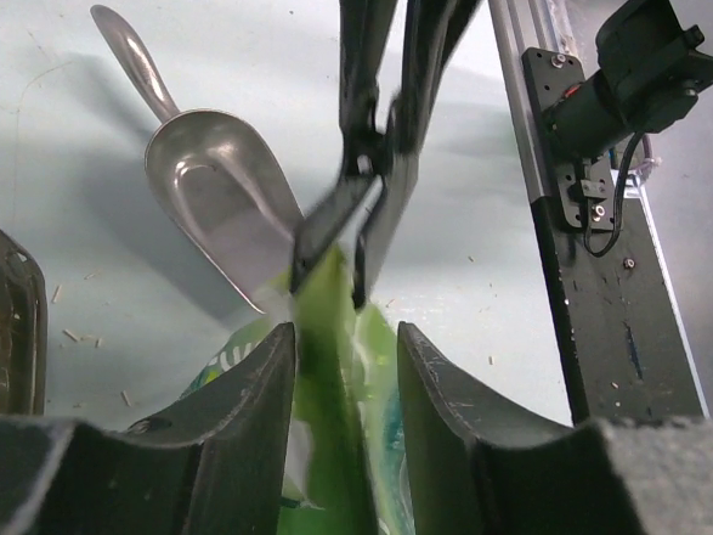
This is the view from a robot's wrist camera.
Of pixel (181, 195) and pixel (628, 469), which has the smaller depth? -> Pixel (628, 469)
Range to pixel (66, 105), in cm? -> Around 32.1 cm
pixel (1, 50) further than 10 cm from cam
(yes/no) -> Yes
Give an estimate of the distance between pixel (497, 120) and pixel (66, 105). I need it in cm. -> Around 35.9 cm
Work out how far pixel (322, 307) is from the camera's viewpoint. I need it in cm. -> Around 14.8 cm
